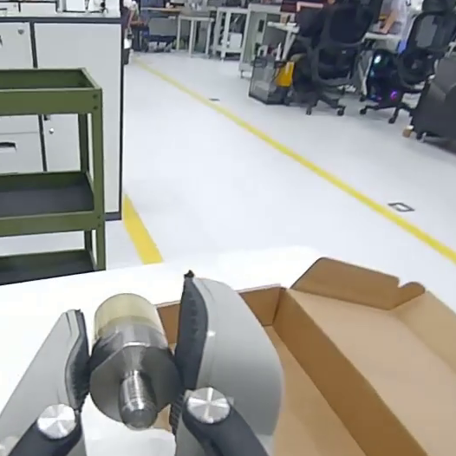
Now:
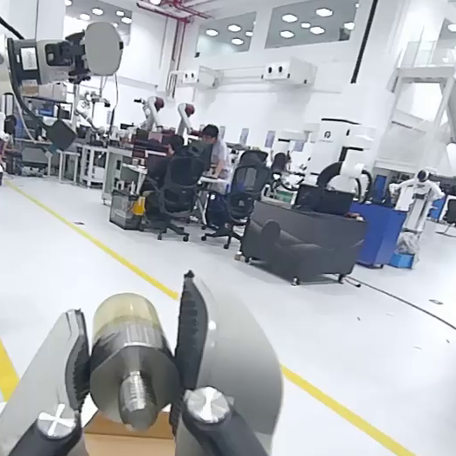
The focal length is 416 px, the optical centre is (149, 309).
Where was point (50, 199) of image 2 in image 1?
[181, 75]
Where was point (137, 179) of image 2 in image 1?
[284, 40]
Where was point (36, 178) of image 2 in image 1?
[164, 53]
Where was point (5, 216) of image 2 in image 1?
[135, 94]
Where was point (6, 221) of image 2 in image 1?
[136, 100]
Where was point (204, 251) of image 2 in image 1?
[362, 127]
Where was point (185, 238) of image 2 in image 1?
[340, 112]
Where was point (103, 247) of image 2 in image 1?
[242, 124]
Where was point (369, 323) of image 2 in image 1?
out of view
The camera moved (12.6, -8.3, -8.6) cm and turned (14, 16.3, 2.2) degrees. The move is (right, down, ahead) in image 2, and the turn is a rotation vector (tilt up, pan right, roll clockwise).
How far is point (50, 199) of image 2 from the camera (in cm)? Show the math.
Match in image 1: (181, 75)
Lens distortion: small
Corrected for the turn = (181, 75) rotated by (-14, -16.3, -2.2) degrees = (57, 193)
Shift in x = 57 - 50 = 7 px, too small to triangulate
Depth by eye ≈ 524.8 cm
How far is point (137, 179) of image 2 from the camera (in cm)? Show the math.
Match in image 1: (284, 40)
Lens distortion: too large to triangulate
Depth by eye ≈ 427.1 cm
